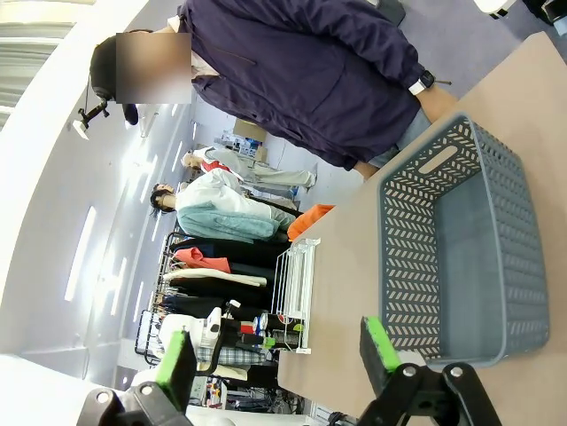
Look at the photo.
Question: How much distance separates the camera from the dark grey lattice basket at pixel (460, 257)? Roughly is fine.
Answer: 18 inches.

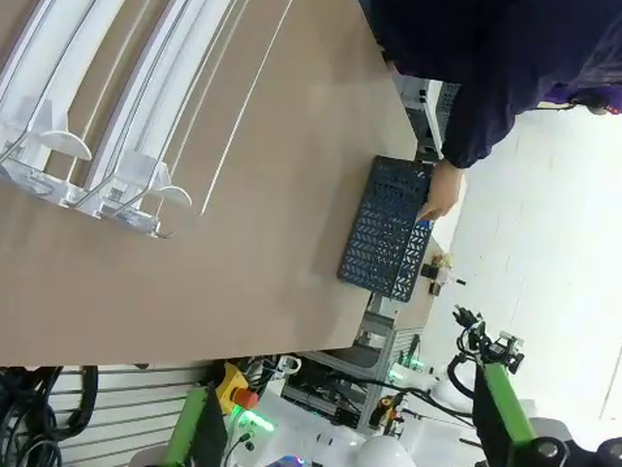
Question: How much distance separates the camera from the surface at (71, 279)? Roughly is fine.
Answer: 15 inches.

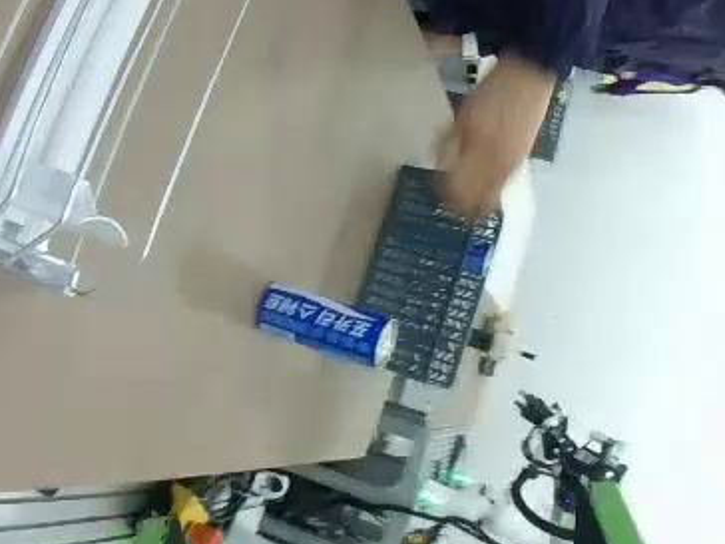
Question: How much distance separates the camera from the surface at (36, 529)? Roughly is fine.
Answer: 26 inches.

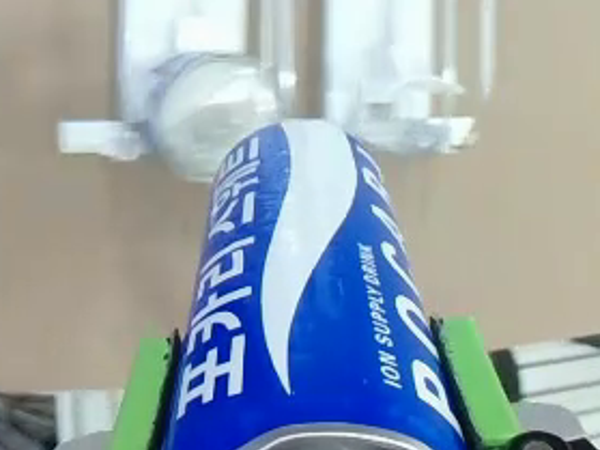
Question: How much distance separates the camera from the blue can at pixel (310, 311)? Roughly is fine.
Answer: 5 inches.

